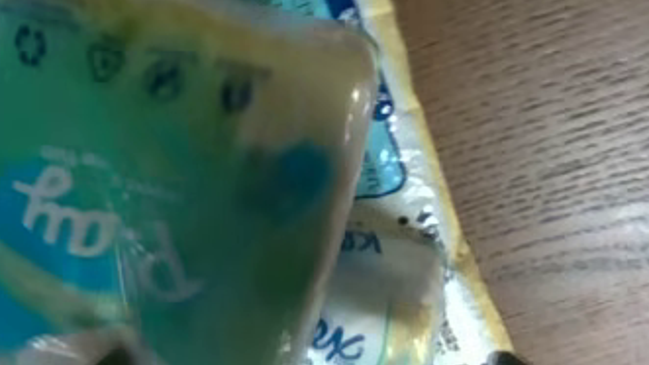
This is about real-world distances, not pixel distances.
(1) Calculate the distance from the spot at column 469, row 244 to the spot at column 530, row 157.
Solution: approximately 2.8cm
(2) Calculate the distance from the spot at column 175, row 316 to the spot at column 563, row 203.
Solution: approximately 11.3cm
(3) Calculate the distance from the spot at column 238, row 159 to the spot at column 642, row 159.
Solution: approximately 12.0cm
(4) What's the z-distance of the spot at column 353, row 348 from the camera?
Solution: approximately 12.2cm
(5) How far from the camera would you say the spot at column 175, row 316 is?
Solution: approximately 9.3cm
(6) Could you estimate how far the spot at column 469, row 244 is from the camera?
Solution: approximately 17.1cm
